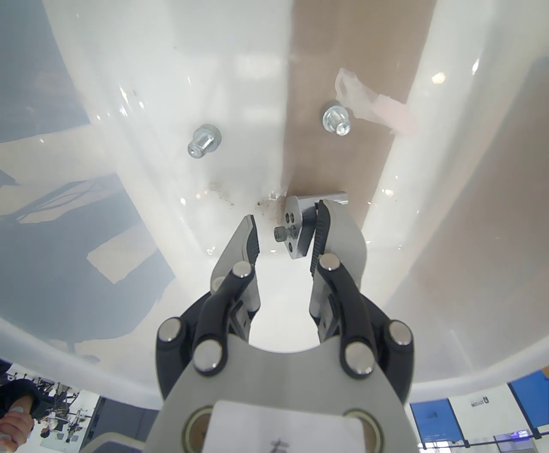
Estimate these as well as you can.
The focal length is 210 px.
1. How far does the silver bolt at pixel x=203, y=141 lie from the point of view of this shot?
About 3.8in.
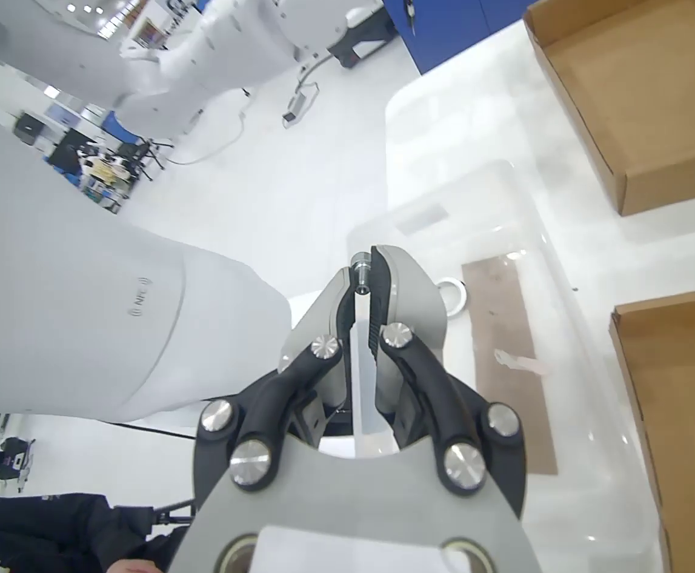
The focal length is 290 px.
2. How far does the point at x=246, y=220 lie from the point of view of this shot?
About 90.7in.
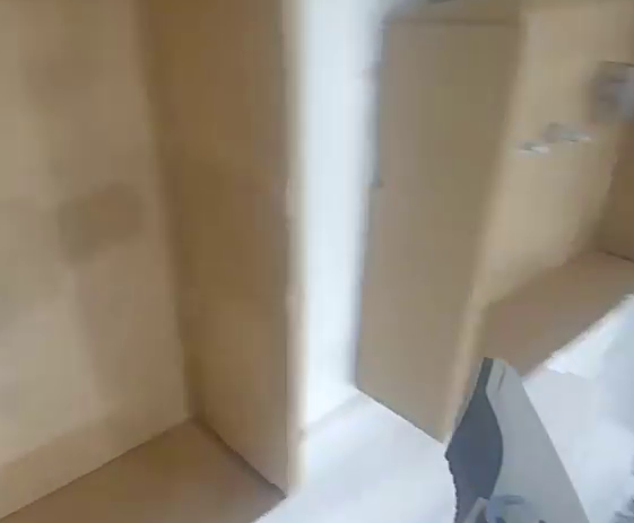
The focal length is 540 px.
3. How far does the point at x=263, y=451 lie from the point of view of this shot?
About 8.5in.
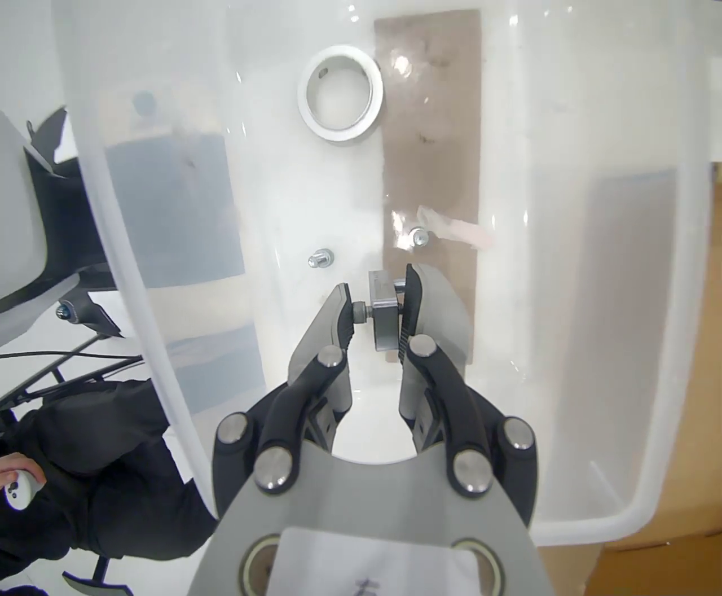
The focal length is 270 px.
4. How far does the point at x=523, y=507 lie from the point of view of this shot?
About 2.2in.
